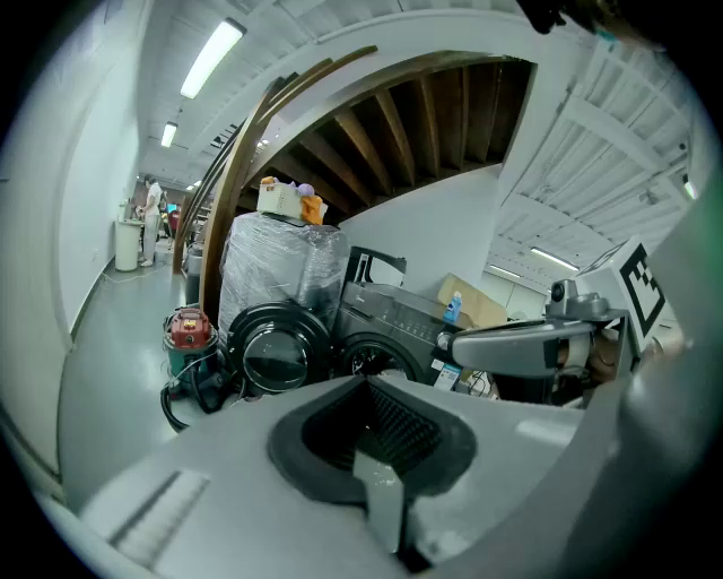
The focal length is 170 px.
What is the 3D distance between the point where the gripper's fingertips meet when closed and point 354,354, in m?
0.721

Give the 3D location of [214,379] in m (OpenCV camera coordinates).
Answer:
(-0.867, 0.507, 0.738)

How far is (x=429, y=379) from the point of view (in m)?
0.577

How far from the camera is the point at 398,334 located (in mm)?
642

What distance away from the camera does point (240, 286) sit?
0.779 metres

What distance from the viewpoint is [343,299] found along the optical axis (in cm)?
79.2

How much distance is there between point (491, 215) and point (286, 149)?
206.5 cm

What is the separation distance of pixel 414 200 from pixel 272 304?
180.7 cm

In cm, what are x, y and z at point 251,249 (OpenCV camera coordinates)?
(-55.9, -21.4, 75.0)

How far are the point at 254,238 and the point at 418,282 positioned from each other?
1628mm

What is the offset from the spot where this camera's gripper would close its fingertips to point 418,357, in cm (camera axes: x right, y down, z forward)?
(19.9, 19.4, 49.2)

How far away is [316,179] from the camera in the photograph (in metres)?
1.344

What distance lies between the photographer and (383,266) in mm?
1463

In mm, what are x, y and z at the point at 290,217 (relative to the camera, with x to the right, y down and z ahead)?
(-362, -373, 776)

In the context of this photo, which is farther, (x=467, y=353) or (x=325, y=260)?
(x=325, y=260)

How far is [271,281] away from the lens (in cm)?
74.2

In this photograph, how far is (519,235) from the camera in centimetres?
260.3

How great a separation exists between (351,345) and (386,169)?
166.6 cm

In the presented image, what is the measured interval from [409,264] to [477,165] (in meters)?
1.387

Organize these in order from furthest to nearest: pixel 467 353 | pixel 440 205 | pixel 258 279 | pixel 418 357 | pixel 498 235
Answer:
pixel 498 235 → pixel 440 205 → pixel 258 279 → pixel 418 357 → pixel 467 353

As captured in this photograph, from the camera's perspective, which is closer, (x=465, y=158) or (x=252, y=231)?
(x=252, y=231)

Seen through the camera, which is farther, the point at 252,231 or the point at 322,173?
the point at 322,173

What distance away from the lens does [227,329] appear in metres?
0.854

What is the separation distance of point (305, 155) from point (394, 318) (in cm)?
129.8

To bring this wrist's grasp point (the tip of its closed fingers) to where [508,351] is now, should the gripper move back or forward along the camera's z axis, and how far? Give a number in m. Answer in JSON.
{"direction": "back", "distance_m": 0.022}

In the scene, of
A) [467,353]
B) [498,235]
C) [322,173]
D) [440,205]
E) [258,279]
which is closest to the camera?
[467,353]

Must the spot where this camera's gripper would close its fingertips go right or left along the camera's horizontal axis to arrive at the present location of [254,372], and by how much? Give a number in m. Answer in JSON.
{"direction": "left", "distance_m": 0.485}
